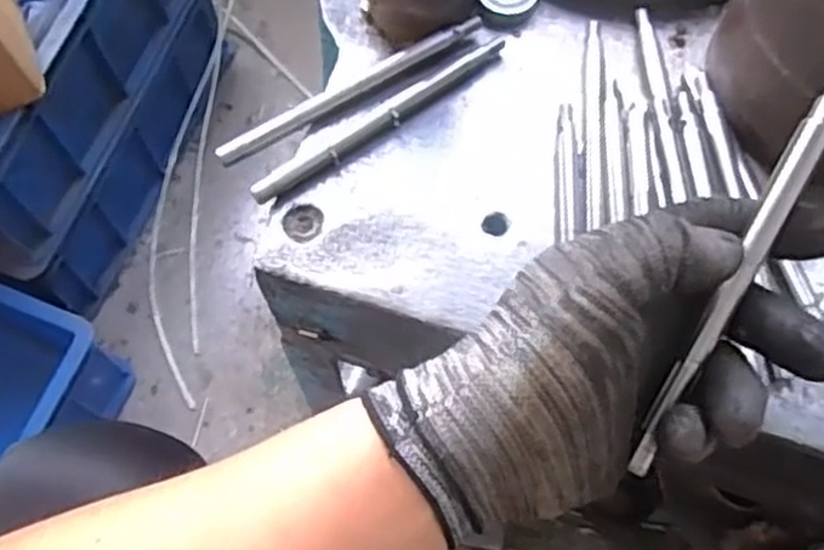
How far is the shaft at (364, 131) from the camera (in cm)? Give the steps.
Endpoints: (253, 200), (505, 42)
Real size ≈ 16.4 cm
Apparent size = √((505 − 253)² + (200 − 42)²) = 297 px
Focal length ≈ 830 px
Depth = focal length × real size / apparent size = 830 × 16.4 / 297 = 45.8 cm
